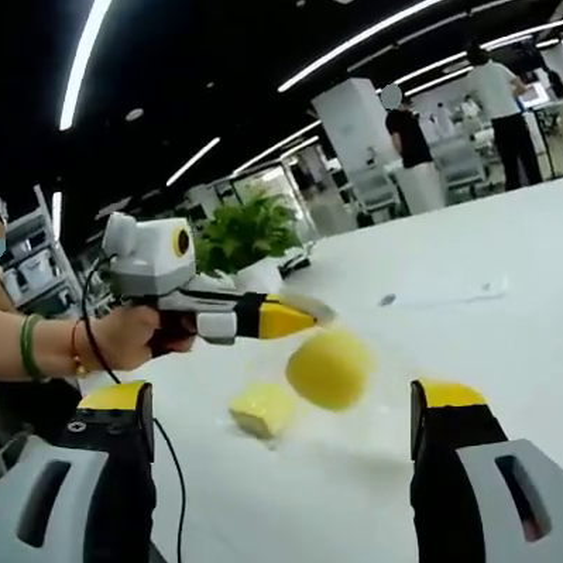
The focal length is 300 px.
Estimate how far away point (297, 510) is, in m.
0.231
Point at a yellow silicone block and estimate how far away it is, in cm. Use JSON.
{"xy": [261, 408], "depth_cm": 37.8}
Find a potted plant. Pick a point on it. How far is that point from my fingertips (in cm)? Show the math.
Where the fingertips would meet: pixel (306, 376), depth ≈ 12.8 cm
Potted plant: pixel (243, 241), depth ≈ 85.9 cm
Forward = object depth − fingertip depth = 85.9 − 12.8 = 73.1 cm
Right of the fingertips ≈ -12.3 cm
Down from the fingertips ≈ -9.3 cm
Straight-line distance = √(forward² + right² + down²) = √(73.1² + (-12.3)² + (-9.3)²) = 74.7 cm
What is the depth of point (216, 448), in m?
0.380
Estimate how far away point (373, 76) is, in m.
5.021
